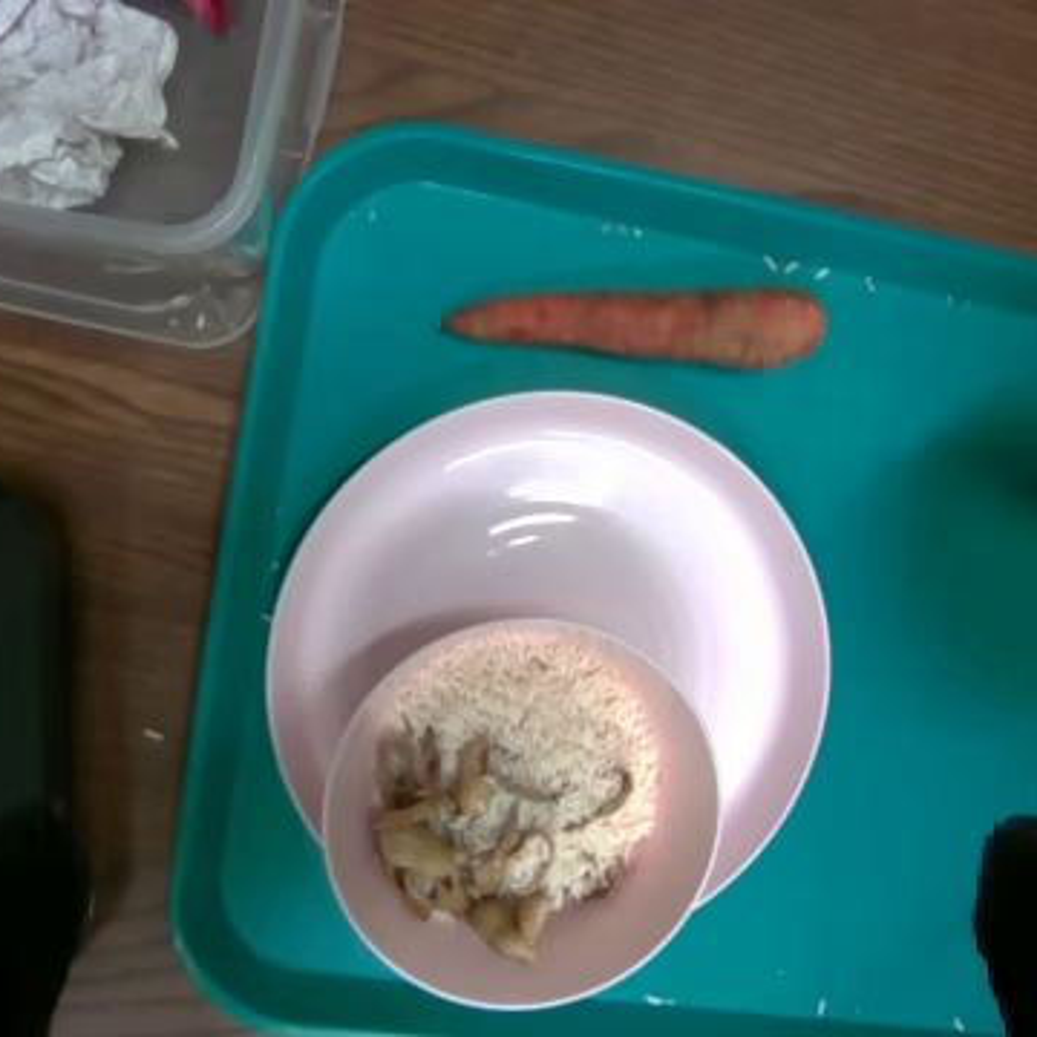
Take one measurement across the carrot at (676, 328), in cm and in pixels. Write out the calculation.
Physical span ≈ 12.3 cm
Edge pixels: (445, 328), (822, 328)
Span in the image = 822 - 445 = 377 px
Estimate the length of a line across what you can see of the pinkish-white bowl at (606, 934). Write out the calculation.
Physical span ≈ 12.4 cm
Edge pixels: (324, 815), (718, 815)
Span in the image = 718 - 324 = 394 px
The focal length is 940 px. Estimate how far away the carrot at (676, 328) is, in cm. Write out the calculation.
Depth = focal length * physical span / span in the image = 940 * 12.3 / 377 = 30.7 cm
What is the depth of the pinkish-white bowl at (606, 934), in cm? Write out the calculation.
Depth = focal length * physical span / span in the image = 940 * 12.4 / 394 = 29.6 cm
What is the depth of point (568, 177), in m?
0.306
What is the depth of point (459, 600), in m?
0.316
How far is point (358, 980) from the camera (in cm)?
31.9
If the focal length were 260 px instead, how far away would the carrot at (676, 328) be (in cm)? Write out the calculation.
Depth = focal length * physical span / span in the image = 260 * 12.3 / 377 = 8.5 cm
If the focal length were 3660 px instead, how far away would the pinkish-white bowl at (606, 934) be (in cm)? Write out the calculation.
Depth = focal length * physical span / span in the image = 3660 * 12.4 / 394 = 115.2 cm
